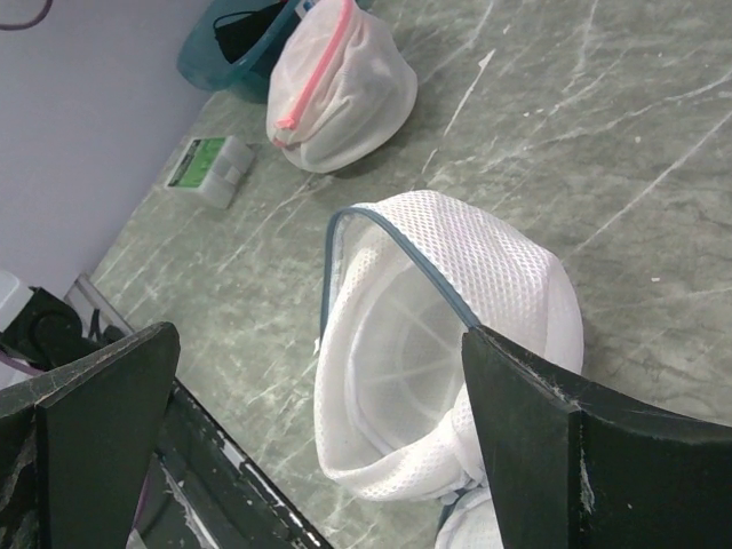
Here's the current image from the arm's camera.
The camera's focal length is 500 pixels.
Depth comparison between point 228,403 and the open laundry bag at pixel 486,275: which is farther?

Point 228,403 lies farther out.

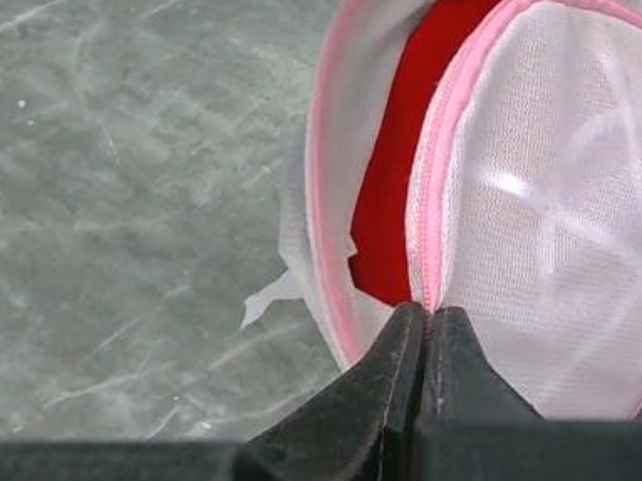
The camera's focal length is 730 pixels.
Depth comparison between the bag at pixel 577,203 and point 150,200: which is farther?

Point 150,200 lies farther out.

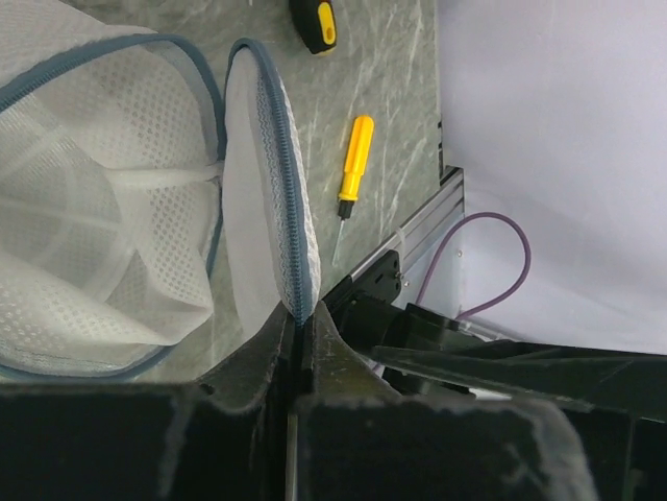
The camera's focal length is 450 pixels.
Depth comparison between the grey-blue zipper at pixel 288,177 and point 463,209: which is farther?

Point 463,209 lies farther out.

